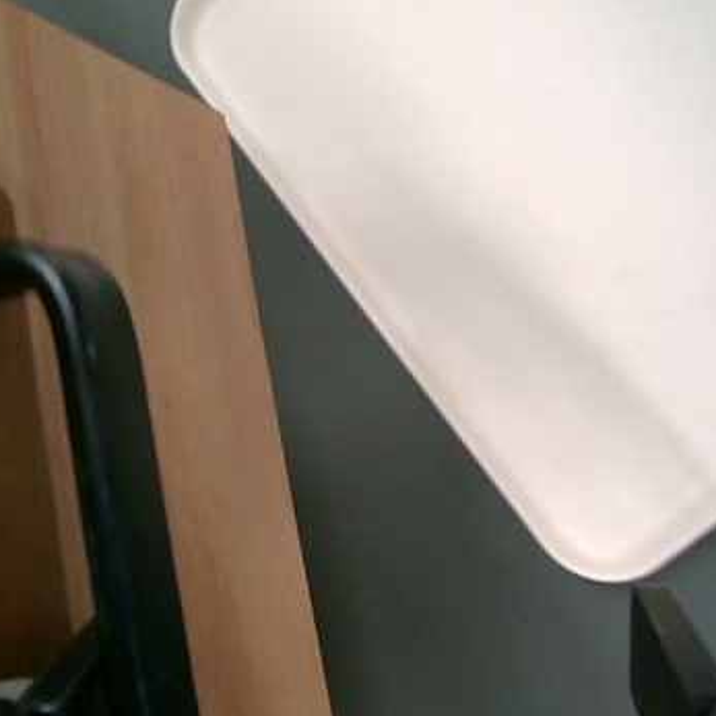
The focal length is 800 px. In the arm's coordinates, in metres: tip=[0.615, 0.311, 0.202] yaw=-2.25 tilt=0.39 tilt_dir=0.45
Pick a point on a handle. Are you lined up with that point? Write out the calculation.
Handle: pixel (110, 450)
Where the gripper would land: (590, 457)
Offset right in the picture ≈ -0.024 m
Offset up in the picture ≈ 0.033 m
Picture right, in the arm's axes = (cos(yaw), sin(yaw)) = (cos(-2.25), sin(-2.25)) = (-0.628, -0.778)
Picture up, in the arm's axes = (-sin(yaw), cos(yaw)) = (0.778, -0.628)
Move = offset right × picture right + offset up × picture up = -0.024 × (-0.628, -0.778) + 0.033 × (0.778, -0.628) = (0.041, -0.002) m
New position = tip + move = (0.615, 0.311) + (0.041, -0.002) = (0.656, 0.309) m
Distance to move = √(0.041² + (-0.002)²) = 0.041 m
Lined up (within 0.02 m)? 0.041 ≥ 0.02, so no
